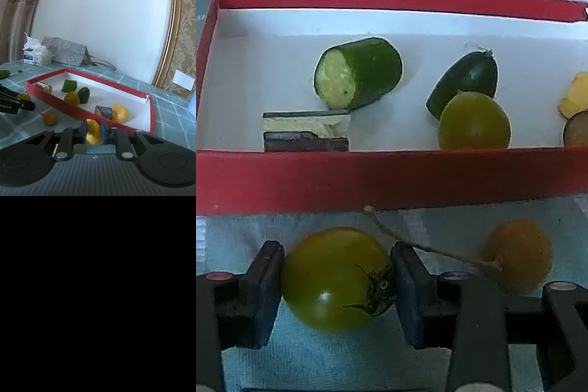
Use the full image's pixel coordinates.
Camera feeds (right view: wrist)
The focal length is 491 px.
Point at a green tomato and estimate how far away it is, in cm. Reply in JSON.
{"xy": [336, 278], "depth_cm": 12.9}
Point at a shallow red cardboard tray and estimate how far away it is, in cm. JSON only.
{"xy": [408, 181], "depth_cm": 19.6}
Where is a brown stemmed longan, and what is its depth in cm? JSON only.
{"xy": [519, 254], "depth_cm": 16.7}
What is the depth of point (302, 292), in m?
0.131
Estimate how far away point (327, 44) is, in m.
0.334
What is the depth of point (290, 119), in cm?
19.6
